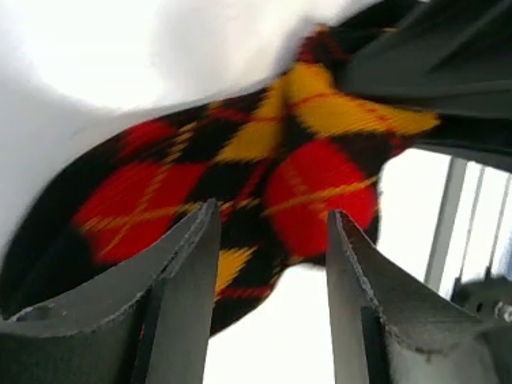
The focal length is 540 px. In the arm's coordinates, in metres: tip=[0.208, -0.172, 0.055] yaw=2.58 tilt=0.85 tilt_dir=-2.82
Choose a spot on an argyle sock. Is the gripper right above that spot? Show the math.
Argyle sock: pixel (286, 153)
Spot straight below the gripper: (210, 183)
Offset right in the image ≈ 0.022 m
Offset up in the image ≈ 0.010 m
Image right, in the arm's axes = (cos(yaw), sin(yaw)) = (cos(2.58), sin(2.58)) = (-0.846, 0.533)
Image up, in the arm's axes = (-sin(yaw), cos(yaw)) = (-0.533, -0.846)
Move = offset right * image right + offset up * image up = 0.022 * (-0.846, 0.533) + 0.010 * (-0.533, -0.846) = (-0.024, 0.003) m
New position = tip + move = (0.208, -0.172) + (-0.024, 0.003) = (0.184, -0.169) m
Length of the move = sqrt((-0.024)^2 + 0.003^2) = 0.024 m
Lined up (within 0.02 m)? 0.024 >= 0.02, so no
